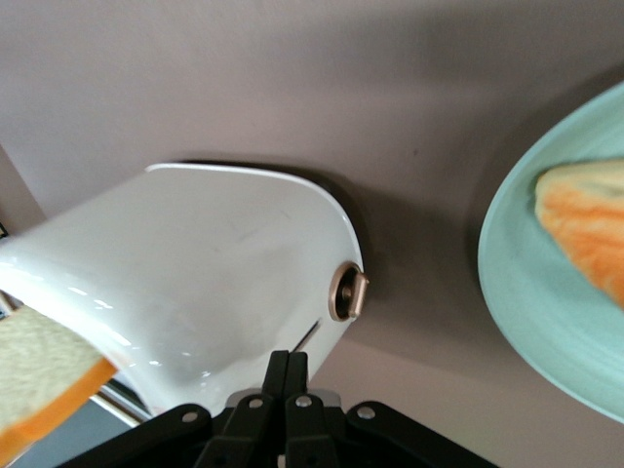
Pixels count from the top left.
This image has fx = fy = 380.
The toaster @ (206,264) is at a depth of 0.18 metres.
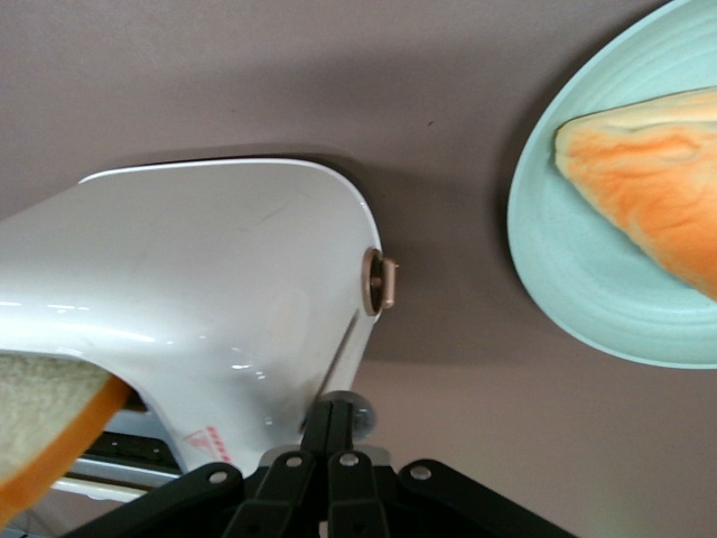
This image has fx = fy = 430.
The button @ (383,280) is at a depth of 0.25 metres.
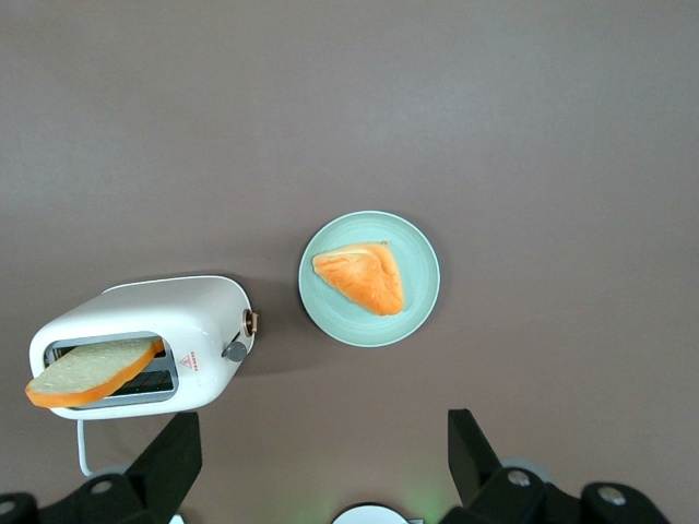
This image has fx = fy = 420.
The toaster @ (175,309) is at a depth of 0.47 metres.
